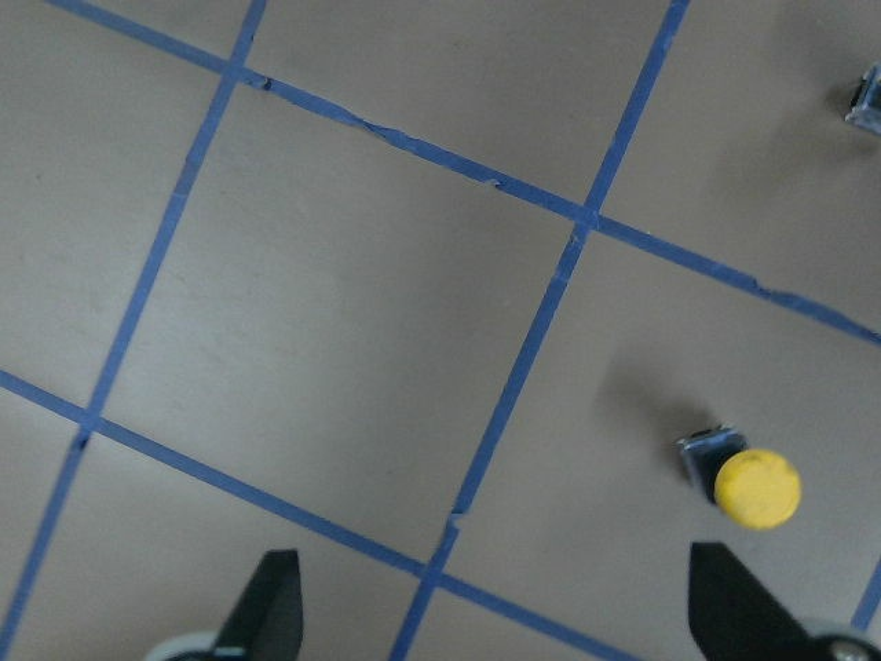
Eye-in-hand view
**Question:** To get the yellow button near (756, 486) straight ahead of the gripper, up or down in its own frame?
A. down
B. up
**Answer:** A

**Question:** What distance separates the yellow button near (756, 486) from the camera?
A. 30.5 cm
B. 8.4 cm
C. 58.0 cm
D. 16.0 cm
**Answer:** A

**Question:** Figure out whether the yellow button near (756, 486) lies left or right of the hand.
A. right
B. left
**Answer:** A

